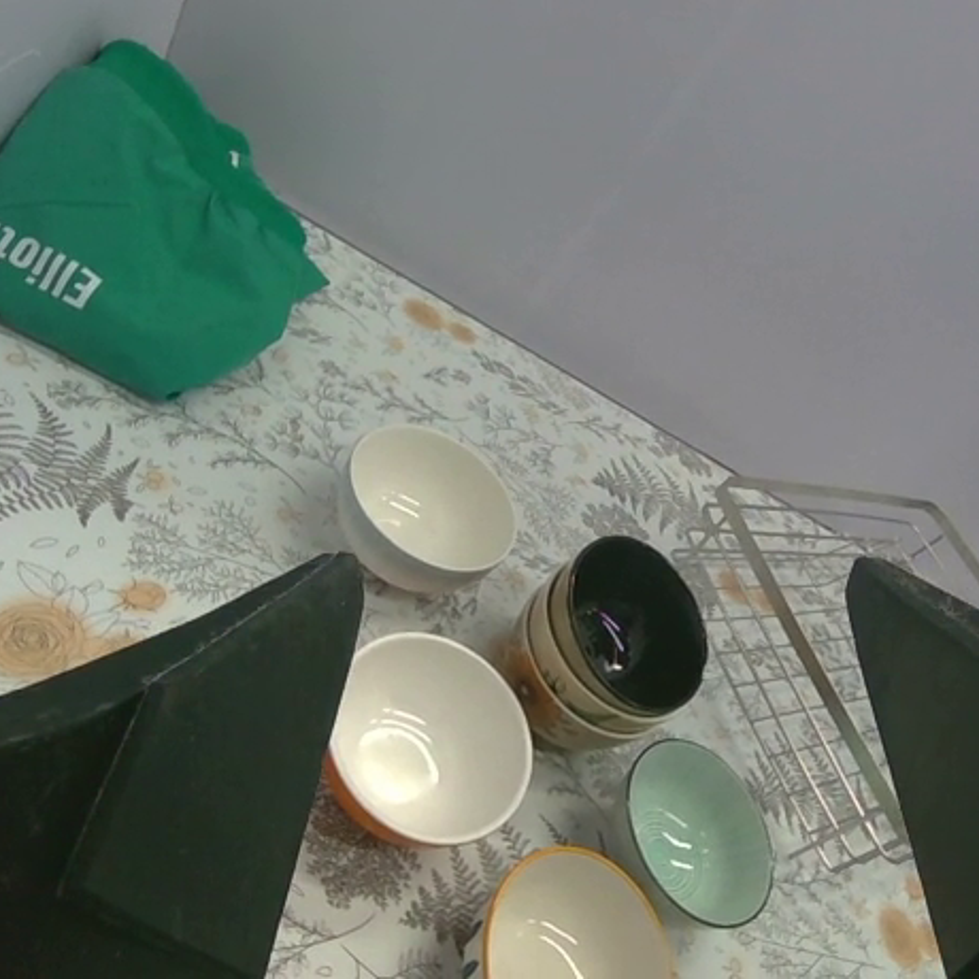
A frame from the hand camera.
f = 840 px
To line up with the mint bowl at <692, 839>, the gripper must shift right.
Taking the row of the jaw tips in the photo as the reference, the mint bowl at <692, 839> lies below it.
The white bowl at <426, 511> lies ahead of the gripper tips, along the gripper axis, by 27 cm.
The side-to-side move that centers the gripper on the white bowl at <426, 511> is 13 cm left.
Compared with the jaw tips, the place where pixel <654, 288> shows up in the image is higher.
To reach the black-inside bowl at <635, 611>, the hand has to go right.
